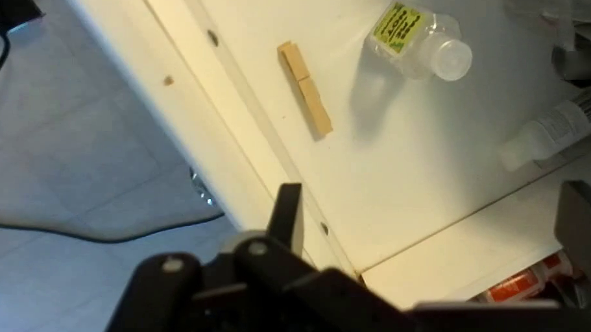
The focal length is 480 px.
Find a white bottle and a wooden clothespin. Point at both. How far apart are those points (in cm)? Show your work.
White bottle: pixel (564, 126), depth ~ 40.1 cm
Wooden clothespin: pixel (305, 88), depth ~ 34.2 cm
Gap in the image plane ~ 21.5 cm
Depth gap = 40.1 - 34.2 = 5.9 cm
Straight-line distance = sqrt(gap in the image plane**2 + depth gap**2) = sqrt(21.5**2 + 5.9**2) = 22.3 cm
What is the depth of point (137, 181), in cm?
113.6
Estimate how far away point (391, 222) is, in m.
0.426
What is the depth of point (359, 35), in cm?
34.3
